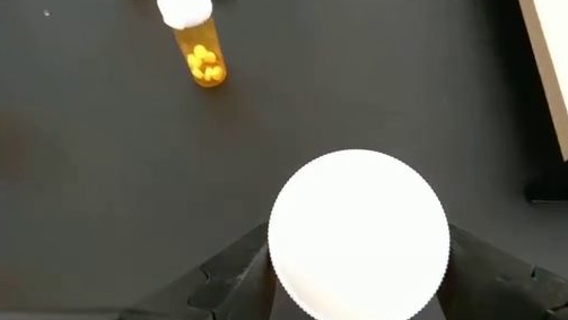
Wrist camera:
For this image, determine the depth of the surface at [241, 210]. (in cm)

about 21.2cm

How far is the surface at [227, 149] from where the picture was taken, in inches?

about 9.0in

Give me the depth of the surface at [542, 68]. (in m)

about 0.200m

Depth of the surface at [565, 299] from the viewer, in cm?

about 5.6cm

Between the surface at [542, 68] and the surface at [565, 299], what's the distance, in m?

about 0.193m

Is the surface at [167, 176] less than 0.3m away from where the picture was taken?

yep

